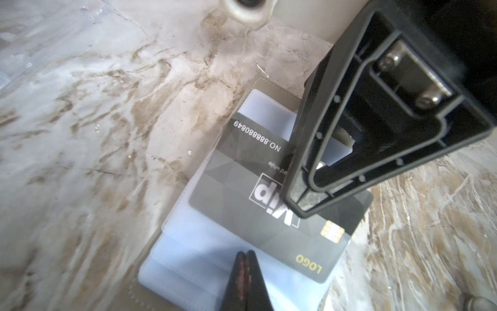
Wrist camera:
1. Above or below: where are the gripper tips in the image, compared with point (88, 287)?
above
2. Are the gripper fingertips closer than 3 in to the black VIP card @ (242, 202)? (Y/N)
Y
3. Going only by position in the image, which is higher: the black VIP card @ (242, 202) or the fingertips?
the black VIP card @ (242, 202)
